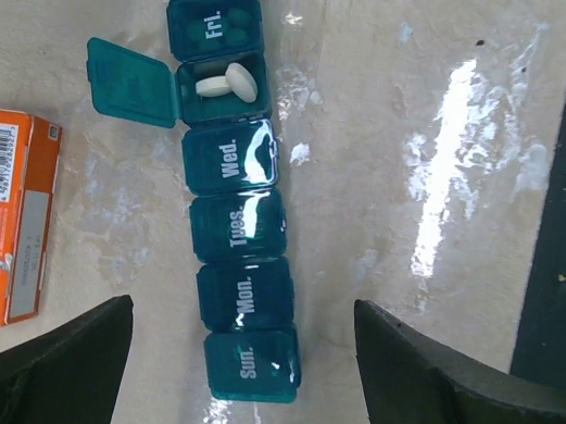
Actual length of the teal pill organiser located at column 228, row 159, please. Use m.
Approximately 0.040 m.
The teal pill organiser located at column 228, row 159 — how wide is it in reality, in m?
Approximately 0.027 m.
